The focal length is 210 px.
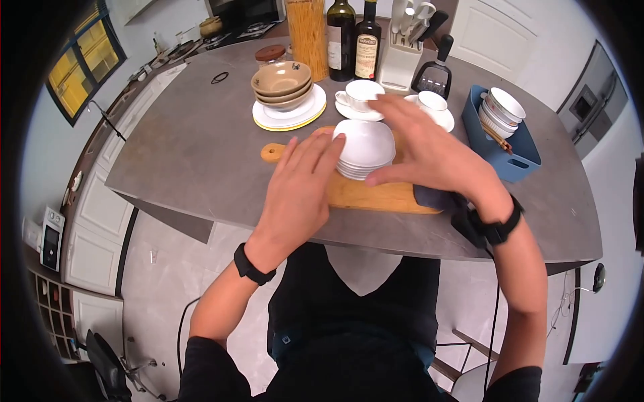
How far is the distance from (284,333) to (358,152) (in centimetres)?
44.4

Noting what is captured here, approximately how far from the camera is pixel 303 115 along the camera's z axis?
42.9 cm

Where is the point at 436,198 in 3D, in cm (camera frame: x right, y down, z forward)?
(17.2, -0.9, 32.5)

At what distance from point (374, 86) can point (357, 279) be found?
1081 millimetres

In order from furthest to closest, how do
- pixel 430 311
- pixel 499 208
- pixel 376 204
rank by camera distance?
pixel 430 311 > pixel 376 204 > pixel 499 208

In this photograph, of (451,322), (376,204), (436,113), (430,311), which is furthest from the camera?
(451,322)

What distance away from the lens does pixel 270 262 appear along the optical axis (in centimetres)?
25.6

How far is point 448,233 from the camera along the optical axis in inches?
13.20

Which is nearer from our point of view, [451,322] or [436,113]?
[436,113]

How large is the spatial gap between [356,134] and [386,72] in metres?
0.279

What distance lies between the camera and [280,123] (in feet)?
1.399

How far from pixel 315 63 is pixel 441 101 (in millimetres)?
349

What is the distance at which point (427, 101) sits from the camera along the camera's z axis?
1.317 feet

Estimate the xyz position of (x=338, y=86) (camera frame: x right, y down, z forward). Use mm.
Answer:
(8, -334, 521)

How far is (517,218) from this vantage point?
6.96 inches

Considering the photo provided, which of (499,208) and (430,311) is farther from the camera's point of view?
(430,311)

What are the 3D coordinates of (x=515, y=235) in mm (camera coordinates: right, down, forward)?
(220, 39, 179)

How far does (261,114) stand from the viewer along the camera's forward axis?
1.421ft

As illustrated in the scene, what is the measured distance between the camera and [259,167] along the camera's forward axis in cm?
39.2

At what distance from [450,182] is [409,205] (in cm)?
14.8

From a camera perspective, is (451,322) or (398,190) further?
(451,322)

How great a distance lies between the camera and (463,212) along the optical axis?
24.6 cm

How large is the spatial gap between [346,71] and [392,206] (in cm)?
41.0
